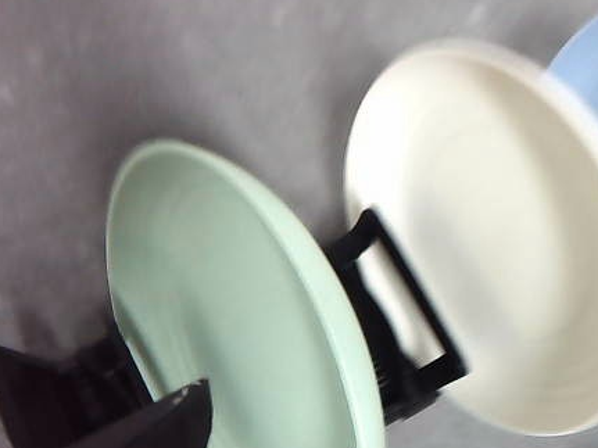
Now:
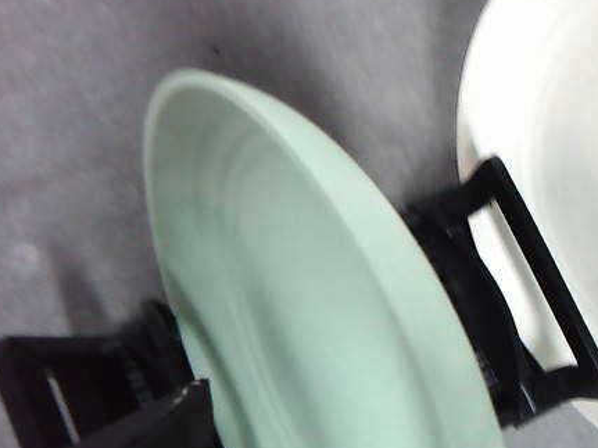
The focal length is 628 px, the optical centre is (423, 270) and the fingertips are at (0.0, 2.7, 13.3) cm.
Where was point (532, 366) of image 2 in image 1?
[413, 366]
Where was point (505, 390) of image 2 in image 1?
[393, 388]
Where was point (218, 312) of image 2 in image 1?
[158, 333]
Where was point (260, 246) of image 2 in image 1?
[197, 271]
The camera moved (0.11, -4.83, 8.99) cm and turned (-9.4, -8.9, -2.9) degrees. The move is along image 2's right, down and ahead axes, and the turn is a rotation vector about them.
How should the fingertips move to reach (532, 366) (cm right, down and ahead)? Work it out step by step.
Same point in image 1: (413, 366)
Lens distortion: small
Corrected for the turn = (413, 366) rotated by (9.4, 8.9, 2.9) degrees = (509, 264)
Shift in y = 264 - 366 = -102 px
Pixels from centre = 264 - 270 = -6 px
Depth = (focal length * move down - pixels from centre * move ahead) / shift = (628 * (-4.83) - (-6) * 8.99) / (-102) = (-3033.24 - (-53.94)) / (-102) = -2979.3 / (-102) = 29.2 cm
Right of the camera = (x - centre x) * depth / focal length = (532 - 423) * 29.2 / 628 = 5.1 cm
Down from the camera = (y - centre y) * depth / focal length = (366 - 270) * 29.2 / 628 = 4.5 cm
From the fingertips = (right, down, depth) - fingertips = (5.1, 4.5, 29.2) - (0.0, 2.7, 13.3) = (5.1, 1.8, 15.9) cm
Is that point where the fingertips would close? no
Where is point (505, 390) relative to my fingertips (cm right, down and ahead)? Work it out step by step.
Same point in image 1: (393, 388)
Lens distortion: small
Corrected for the turn = (393, 388) rotated by (9.4, 8.9, 2.9) degrees = (487, 285)
Shift in y = 285 - 390 = -105 px
Pixels from centre = 285 - 270 = 15 px
Depth = (focal length * move down - pixels from centre * move ahead) / shift = (628 * (-4.83) - 15 * 8.99) / (-105) = (-3033.24 - 134.85) / (-105) = -3168.09 / (-105) = 30.2 cm
Right of the camera = (x - centre x) * depth / focal length = (505 - 423) * 30.2 / 628 = 3.9 cm
Down from the camera = (y - centre y) * depth / focal length = (390 - 270) * 30.2 / 628 = 5.8 cm
From the fingertips = (right, down, depth) - fingertips = (3.9, 5.8, 30.2) - (0.0, 2.7, 13.3) = (3.9, 3.1, 16.9) cm
Is that point where the fingertips would close? no
